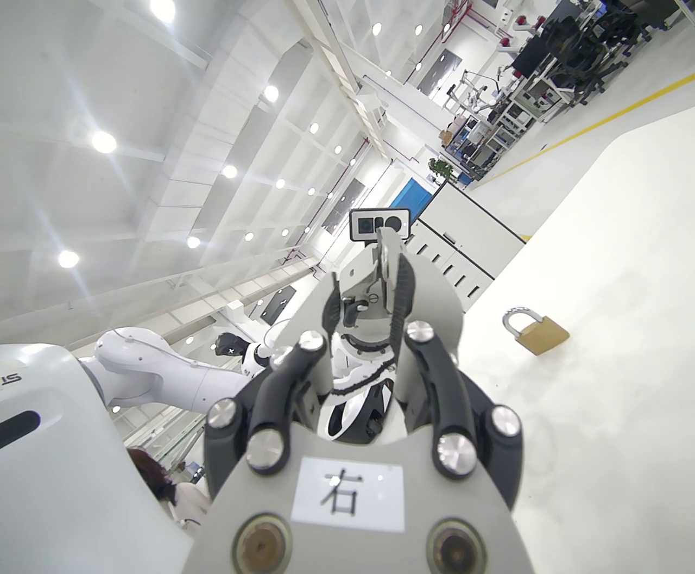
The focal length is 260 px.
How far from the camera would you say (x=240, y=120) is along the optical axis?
320.4 centimetres

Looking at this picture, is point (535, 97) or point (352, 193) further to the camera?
point (352, 193)

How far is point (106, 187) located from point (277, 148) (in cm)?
243.2

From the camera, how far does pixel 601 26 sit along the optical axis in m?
2.766

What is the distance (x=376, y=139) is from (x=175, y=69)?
400.4 centimetres

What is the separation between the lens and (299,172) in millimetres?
5137

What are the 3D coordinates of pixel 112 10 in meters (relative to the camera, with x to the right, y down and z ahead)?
(-1.894, -2.020, 1.711)

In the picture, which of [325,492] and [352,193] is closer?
[325,492]

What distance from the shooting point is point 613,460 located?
15.8 cm

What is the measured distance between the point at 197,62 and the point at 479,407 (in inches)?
142.87

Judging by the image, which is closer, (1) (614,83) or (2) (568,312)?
(2) (568,312)

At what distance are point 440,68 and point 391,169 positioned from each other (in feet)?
7.470

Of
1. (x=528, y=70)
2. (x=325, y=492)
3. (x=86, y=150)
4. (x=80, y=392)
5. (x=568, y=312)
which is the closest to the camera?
(x=325, y=492)

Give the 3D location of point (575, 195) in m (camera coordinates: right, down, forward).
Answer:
(0.386, -0.129, 0.440)

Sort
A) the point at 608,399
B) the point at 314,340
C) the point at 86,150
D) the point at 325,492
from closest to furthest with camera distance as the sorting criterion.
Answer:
the point at 325,492 → the point at 314,340 → the point at 608,399 → the point at 86,150

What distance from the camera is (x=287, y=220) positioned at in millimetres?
5773

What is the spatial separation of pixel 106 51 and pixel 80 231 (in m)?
1.793

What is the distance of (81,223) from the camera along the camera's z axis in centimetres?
251.6

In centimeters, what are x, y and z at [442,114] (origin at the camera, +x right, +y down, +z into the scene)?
(150.9, -263.9, 437.8)

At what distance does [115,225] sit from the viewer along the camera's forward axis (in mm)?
2828

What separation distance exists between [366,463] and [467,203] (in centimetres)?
193.0

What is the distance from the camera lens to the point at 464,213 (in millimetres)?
1765

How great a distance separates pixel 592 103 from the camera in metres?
2.863
